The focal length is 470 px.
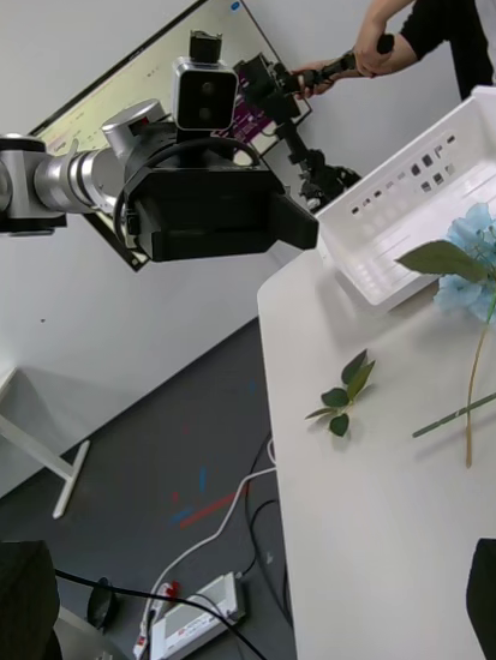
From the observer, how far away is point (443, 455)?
48.3 cm

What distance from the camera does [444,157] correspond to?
2.754ft

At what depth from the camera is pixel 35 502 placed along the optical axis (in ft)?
9.904

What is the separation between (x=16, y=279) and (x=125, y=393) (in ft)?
3.098

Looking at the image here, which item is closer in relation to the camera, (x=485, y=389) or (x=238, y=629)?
(x=485, y=389)

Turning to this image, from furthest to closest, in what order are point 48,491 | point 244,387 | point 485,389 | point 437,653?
1. point 48,491
2. point 244,387
3. point 485,389
4. point 437,653

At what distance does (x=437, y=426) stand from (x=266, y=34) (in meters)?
2.167

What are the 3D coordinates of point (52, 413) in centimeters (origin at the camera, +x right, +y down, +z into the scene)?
(-124.4, 52.9, 300.9)

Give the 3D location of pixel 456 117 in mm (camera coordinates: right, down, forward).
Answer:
(363, -371, 804)

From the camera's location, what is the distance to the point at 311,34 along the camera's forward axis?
212.9 centimetres

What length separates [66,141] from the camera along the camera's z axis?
71.95 inches

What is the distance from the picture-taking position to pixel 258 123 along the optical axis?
186.8 cm

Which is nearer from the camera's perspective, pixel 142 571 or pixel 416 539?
pixel 416 539

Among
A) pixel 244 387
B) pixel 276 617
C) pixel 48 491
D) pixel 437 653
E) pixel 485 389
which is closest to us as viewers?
pixel 437 653

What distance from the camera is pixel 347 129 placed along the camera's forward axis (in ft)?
7.523

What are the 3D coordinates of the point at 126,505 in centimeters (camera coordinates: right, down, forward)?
(-58.9, 85.4, 230.4)

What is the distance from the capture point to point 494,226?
0.550 metres

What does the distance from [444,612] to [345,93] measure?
7.541 feet

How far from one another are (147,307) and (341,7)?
1.779m

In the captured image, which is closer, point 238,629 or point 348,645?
point 348,645

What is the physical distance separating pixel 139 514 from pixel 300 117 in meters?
1.999

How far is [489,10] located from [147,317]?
215.8 centimetres

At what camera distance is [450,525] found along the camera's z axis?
430mm
